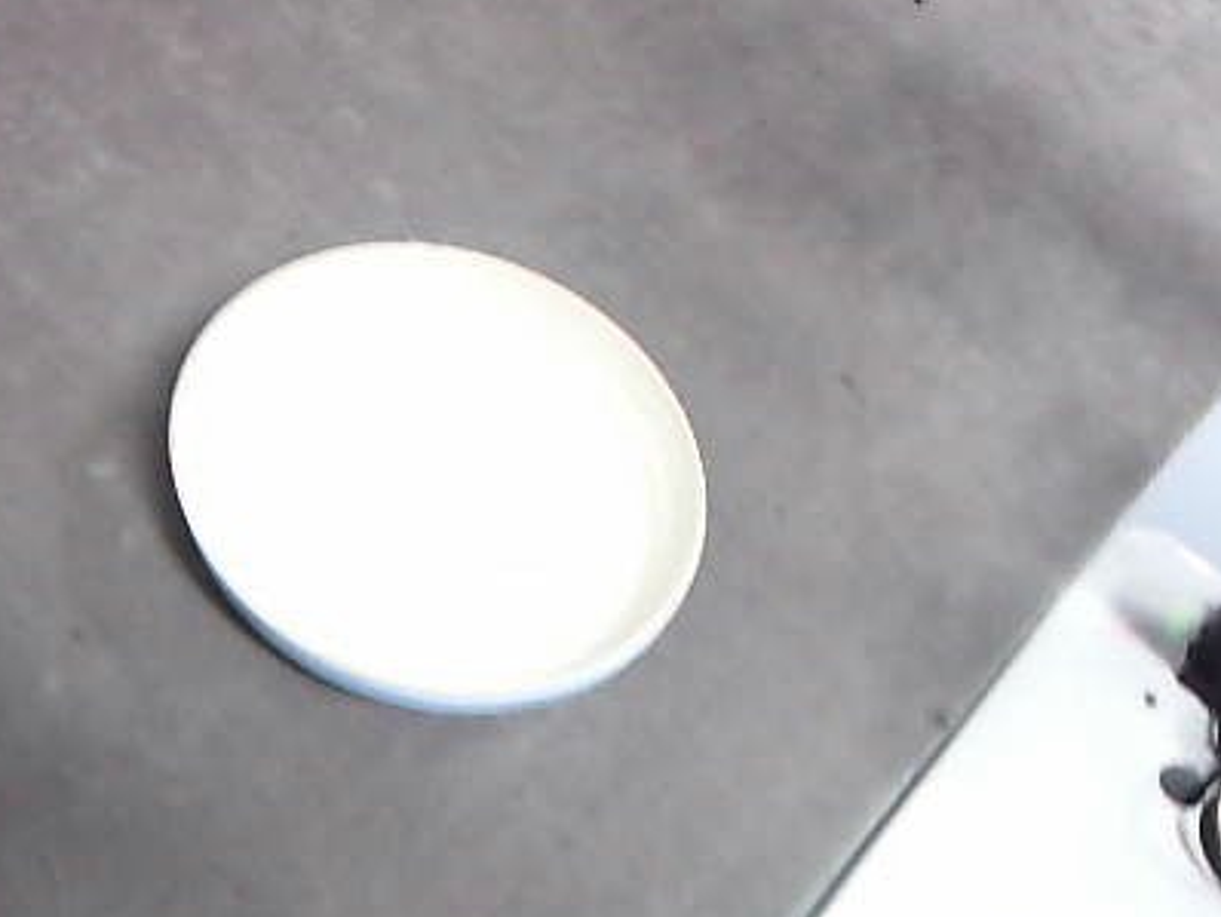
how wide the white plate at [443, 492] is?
20.0cm
